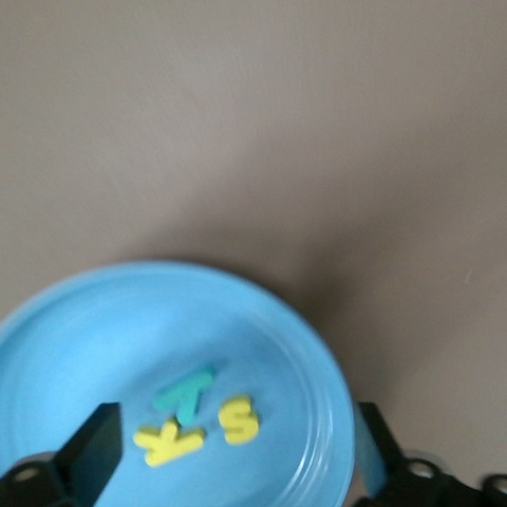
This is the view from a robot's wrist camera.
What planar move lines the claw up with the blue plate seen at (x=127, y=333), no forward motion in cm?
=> left 6.2, then up 1.8
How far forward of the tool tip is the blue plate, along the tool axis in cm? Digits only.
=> 5.2
